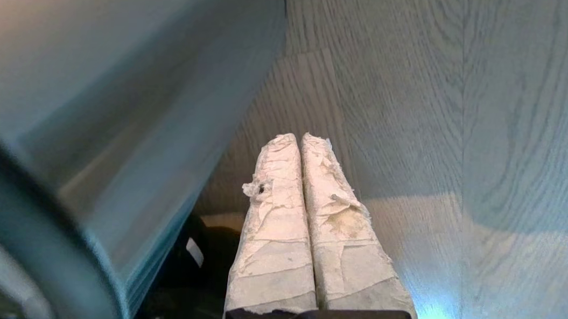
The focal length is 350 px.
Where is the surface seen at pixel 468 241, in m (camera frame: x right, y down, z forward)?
(0.264, 0.117, 0.504)

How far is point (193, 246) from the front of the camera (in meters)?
0.517

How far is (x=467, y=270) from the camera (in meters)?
0.542

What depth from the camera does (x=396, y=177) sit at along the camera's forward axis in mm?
456

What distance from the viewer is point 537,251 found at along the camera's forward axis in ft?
1.629

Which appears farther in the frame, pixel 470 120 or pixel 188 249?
pixel 188 249

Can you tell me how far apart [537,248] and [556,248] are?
0.024 metres

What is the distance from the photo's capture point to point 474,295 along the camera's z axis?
574 millimetres

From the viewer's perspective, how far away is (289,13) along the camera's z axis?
35.8cm

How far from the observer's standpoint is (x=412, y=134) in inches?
16.38

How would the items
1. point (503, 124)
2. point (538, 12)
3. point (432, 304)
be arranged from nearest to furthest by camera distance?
point (538, 12) < point (503, 124) < point (432, 304)

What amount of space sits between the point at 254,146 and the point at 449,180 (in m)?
0.252

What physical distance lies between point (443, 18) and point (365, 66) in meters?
0.083

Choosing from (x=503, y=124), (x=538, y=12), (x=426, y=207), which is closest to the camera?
(x=538, y=12)

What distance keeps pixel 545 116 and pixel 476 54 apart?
10.9 centimetres

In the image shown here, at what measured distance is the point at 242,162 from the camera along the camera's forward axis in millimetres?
479

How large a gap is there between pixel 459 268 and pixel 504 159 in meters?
0.208

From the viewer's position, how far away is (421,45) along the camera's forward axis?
0.357 m

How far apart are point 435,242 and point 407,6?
33.8cm

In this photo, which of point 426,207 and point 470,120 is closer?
point 470,120

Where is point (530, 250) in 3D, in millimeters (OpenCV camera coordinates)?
(346, 128, 499)

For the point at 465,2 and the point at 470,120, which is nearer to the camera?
the point at 465,2

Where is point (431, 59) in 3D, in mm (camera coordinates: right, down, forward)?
(150, -102, 363)
